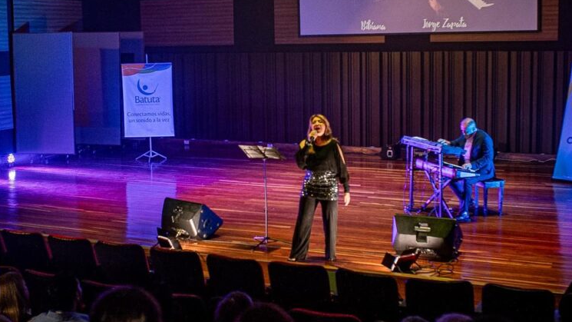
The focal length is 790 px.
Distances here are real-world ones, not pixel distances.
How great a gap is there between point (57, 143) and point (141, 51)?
2.39 metres

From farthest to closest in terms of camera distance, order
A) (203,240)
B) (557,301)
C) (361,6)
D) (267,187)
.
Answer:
(361,6) > (267,187) > (203,240) > (557,301)

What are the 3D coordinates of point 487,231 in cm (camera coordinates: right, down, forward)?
(225, 79, 901)

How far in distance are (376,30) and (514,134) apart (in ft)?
9.79

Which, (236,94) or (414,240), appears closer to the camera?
(414,240)

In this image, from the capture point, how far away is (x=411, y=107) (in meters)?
14.4

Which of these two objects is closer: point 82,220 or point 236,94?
point 82,220

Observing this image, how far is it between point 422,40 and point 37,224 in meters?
7.52

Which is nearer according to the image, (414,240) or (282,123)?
(414,240)

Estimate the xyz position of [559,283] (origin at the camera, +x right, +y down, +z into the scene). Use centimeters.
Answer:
(244, 109, 722)

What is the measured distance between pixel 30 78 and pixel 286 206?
5.95 m

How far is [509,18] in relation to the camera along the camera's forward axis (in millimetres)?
13134

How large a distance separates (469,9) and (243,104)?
4800 mm

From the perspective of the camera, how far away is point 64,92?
13625 millimetres

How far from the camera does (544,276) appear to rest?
7.42 meters

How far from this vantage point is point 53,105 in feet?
45.0

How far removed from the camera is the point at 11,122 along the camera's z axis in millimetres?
14195

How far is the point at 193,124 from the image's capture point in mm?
16125

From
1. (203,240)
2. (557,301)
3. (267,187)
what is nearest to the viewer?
(557,301)

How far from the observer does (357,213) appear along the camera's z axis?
1000cm

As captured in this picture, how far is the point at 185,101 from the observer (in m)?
16.1

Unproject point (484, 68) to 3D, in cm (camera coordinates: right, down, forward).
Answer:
(339, -157, 1360)

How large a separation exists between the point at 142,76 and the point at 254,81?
97.3 inches
